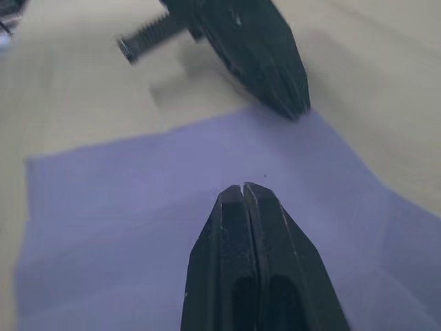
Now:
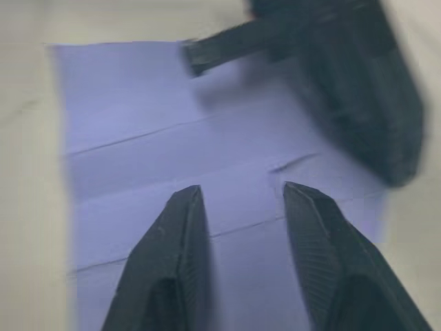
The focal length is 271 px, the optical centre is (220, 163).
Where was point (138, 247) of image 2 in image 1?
on the gripper
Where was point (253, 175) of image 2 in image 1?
hidden
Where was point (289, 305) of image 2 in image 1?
out of view
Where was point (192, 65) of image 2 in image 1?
moved
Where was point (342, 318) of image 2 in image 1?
on the gripper
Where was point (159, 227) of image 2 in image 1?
on the gripper
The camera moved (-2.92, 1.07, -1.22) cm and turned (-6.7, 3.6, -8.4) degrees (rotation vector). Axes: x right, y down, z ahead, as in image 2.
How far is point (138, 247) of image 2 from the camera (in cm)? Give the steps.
Match in image 1: it moves with the camera, so can't triangulate
Depth by eye ≈ 6.4 cm
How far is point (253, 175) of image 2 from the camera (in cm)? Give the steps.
Match in image 1: hidden, so can't triangulate
Depth by eye ≈ 11.3 cm
